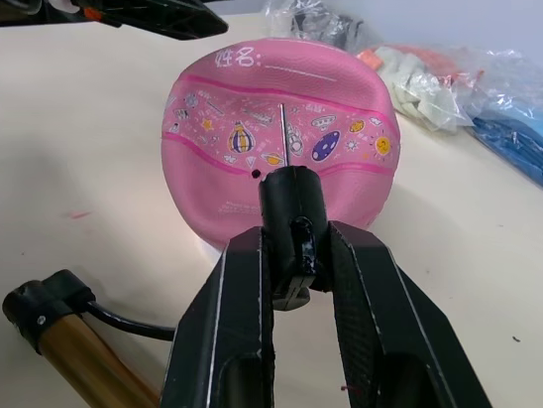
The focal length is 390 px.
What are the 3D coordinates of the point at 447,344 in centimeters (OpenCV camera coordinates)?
(2.8, 2.3, 6.2)

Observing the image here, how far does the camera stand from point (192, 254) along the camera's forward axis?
1.024ft

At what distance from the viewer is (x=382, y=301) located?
67 mm

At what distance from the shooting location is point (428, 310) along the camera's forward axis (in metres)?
0.067

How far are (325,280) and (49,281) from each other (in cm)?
22.6

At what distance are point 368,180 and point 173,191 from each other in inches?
4.93

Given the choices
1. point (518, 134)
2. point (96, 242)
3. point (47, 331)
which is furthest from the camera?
point (518, 134)

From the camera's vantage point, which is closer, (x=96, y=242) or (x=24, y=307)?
(x=24, y=307)

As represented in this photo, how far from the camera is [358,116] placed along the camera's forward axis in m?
0.255

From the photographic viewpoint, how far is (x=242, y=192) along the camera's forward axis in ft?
0.888

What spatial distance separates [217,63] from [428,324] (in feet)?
0.772

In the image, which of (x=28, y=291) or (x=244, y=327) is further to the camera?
(x=28, y=291)

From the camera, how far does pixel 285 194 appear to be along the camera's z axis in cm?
10.1

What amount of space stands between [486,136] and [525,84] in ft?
0.414

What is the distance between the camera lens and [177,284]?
28.6 cm

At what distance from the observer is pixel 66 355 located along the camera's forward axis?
21.1 centimetres

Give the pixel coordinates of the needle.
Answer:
[283, 131]

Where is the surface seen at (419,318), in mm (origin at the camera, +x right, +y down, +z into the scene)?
(25, 19, 65)
